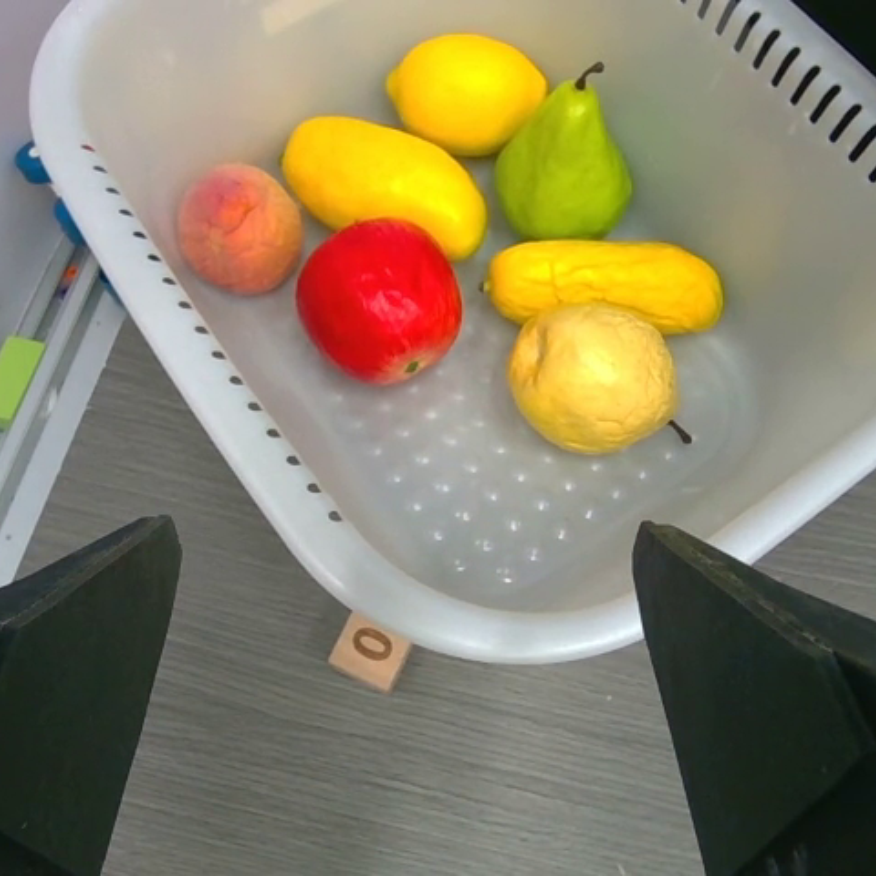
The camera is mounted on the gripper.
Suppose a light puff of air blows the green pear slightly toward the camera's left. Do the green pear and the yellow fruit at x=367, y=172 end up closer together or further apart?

closer together

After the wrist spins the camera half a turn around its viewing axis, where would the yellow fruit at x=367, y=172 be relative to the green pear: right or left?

right

